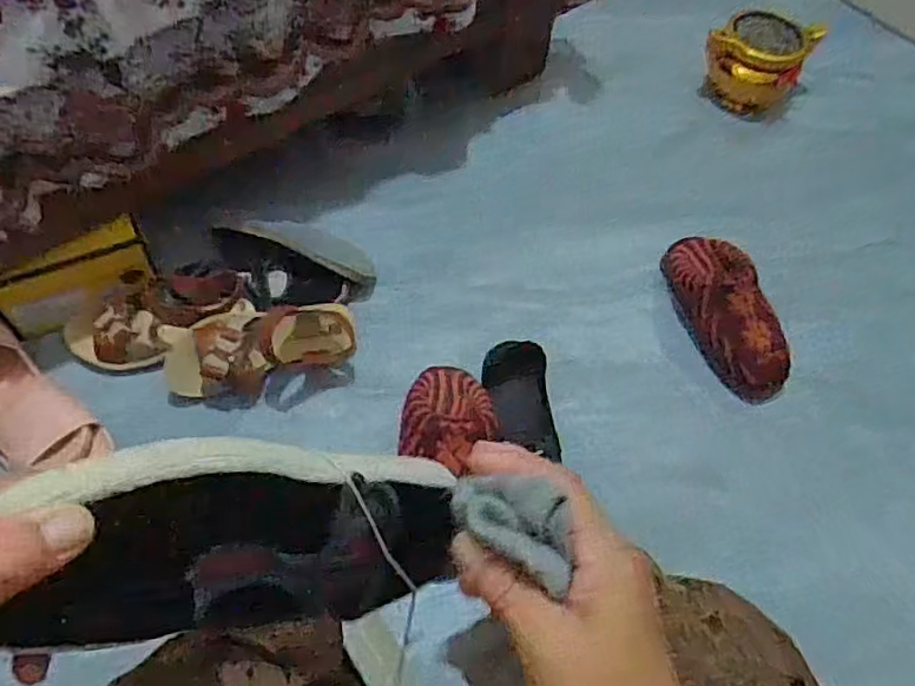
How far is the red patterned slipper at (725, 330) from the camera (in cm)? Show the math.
Opposite edges: (689, 236), (764, 402)
Real size across the line of sight ~ 24.1 cm
Apparent size = sqrt((764 - 689)**2 + (402 - 236)**2) = 182 px
Focal length ~ 700 px
Distance = focal length * real size / apparent size = 700 * 24.1 / 182 = 92.7 cm
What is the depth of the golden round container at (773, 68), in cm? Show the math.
Opposite edges: (706, 39), (823, 39)
Real size across the line of sight ~ 20.8 cm
Apparent size = 823 - 706 = 117 px
Distance = focal length * real size / apparent size = 700 * 20.8 / 117 = 124.4 cm
